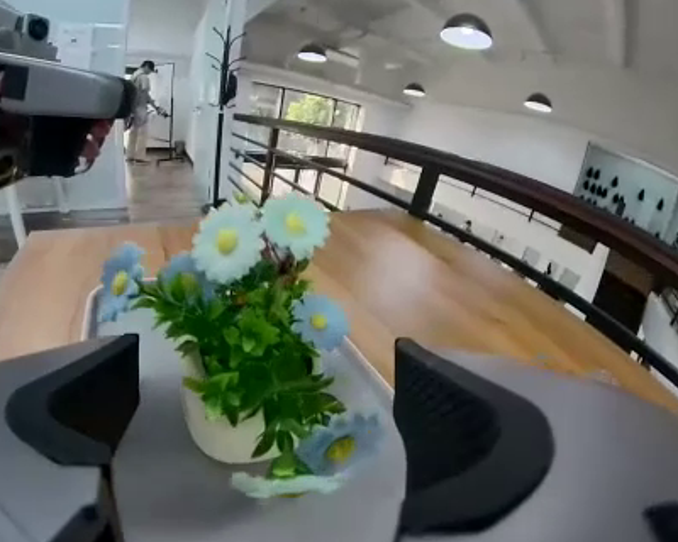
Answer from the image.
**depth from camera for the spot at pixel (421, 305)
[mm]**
roughly 432 millimeters

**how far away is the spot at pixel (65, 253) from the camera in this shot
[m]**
roughly 0.252 meters

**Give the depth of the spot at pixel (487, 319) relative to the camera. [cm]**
roughly 44.3 centimeters

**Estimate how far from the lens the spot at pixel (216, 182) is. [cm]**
roughly 210.7 centimeters

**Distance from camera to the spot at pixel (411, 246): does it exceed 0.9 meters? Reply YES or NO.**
NO

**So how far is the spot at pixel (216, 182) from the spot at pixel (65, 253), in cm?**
roughly 215.1 centimeters

